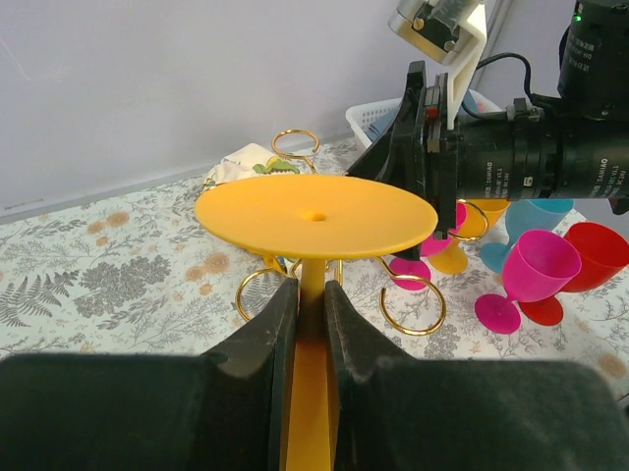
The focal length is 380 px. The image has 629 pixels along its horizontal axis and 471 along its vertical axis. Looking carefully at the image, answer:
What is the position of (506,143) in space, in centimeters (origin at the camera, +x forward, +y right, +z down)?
(22.5, 11.3, -5.8)

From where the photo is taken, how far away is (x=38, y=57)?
55.7cm

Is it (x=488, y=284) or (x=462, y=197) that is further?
(x=488, y=284)

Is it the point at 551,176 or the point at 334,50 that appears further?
the point at 334,50

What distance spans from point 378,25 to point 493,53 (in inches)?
13.97

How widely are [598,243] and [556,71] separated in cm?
47.9

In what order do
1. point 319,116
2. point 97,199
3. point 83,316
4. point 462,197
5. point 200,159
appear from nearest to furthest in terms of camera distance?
point 462,197
point 83,316
point 97,199
point 200,159
point 319,116

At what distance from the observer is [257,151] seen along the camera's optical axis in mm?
770

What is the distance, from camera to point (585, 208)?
2.694ft

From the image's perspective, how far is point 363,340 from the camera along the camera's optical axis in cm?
8.8

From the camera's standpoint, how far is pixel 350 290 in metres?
0.639

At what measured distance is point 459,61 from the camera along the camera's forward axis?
199 millimetres

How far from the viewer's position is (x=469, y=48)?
19.3 cm

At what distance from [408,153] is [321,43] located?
0.630 meters

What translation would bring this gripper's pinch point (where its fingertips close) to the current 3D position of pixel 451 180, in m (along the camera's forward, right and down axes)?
(0.077, 0.084, -0.055)

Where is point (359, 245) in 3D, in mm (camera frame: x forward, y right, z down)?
(99, 11, 1)

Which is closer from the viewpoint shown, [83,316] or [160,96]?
[83,316]

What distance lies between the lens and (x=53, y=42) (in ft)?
1.812

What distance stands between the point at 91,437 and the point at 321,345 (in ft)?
0.321

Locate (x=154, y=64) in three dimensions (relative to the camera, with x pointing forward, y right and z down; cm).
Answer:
(63.5, -27.2, -29.7)

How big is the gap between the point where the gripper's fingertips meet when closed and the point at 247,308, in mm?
478

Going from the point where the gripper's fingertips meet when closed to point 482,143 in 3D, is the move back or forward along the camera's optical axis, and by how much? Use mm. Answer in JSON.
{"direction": "forward", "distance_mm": 80}

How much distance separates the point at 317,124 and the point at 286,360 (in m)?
0.854

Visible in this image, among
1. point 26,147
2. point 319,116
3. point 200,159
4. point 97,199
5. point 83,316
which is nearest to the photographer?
point 83,316

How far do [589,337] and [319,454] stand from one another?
66.1 cm

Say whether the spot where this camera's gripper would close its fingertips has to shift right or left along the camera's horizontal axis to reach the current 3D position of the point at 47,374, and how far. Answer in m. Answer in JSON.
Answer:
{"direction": "left", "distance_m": 0.020}

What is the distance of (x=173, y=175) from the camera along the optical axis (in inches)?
31.47
